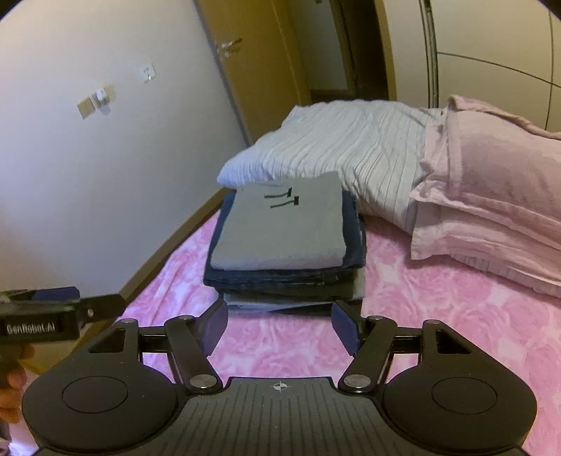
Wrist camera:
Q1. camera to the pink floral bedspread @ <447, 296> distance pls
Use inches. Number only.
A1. 17.7

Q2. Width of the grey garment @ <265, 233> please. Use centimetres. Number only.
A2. 22.3

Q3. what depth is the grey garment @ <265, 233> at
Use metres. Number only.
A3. 0.464

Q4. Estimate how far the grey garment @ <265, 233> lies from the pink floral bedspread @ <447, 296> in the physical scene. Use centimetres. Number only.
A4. 39.7

